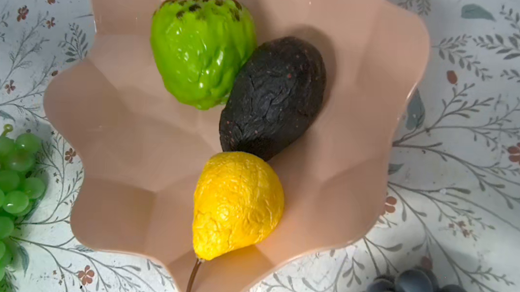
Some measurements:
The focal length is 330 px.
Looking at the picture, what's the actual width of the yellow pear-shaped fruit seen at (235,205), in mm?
I'd put it at 53 mm.
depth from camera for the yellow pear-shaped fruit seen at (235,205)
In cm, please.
The camera is 18.1 cm from the yellow pear-shaped fruit seen at (235,205).
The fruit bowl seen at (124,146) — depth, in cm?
I'd say 24.8 cm.
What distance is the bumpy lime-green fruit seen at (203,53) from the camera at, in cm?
Looks like 20.6 cm.
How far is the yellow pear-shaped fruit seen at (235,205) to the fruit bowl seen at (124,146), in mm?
Somewhere around 117 mm.
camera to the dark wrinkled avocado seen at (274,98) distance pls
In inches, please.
Approximately 7.9 in.
